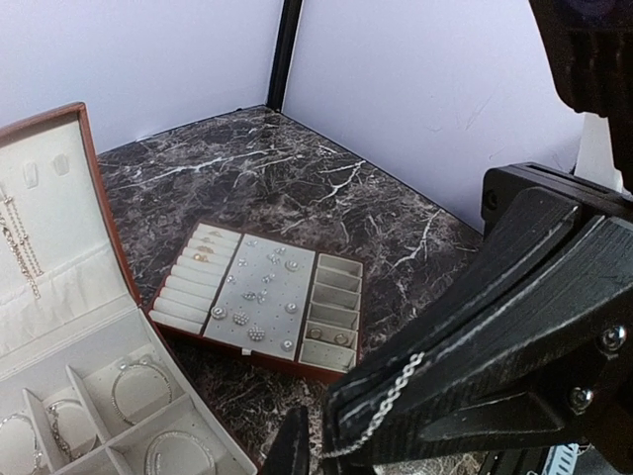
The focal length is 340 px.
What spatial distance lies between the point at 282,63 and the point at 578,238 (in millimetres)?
806

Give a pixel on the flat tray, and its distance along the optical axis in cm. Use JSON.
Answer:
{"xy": [237, 348], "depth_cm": 29.4}

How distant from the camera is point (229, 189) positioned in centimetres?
49.9

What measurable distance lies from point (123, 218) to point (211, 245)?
147 millimetres

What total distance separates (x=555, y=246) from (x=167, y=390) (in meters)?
0.304

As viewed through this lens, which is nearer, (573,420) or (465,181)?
(573,420)

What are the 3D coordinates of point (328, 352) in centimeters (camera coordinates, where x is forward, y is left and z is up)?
(31.4, -2.0, -10.9)

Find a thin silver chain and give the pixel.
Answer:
(387, 404)

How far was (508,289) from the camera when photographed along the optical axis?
63 millimetres

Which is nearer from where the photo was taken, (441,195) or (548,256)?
(548,256)

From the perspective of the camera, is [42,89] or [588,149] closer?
[588,149]

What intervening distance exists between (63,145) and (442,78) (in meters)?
0.587

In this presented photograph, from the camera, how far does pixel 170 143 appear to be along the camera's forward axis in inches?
22.21

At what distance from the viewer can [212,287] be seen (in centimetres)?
33.9

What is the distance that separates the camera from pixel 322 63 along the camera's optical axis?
27.20 inches

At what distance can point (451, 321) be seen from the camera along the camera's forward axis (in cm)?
6.3

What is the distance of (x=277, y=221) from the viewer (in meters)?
0.466

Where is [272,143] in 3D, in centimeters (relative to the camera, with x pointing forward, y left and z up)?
(62.2, 6.7, 17.9)

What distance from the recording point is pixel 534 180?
0.086 m
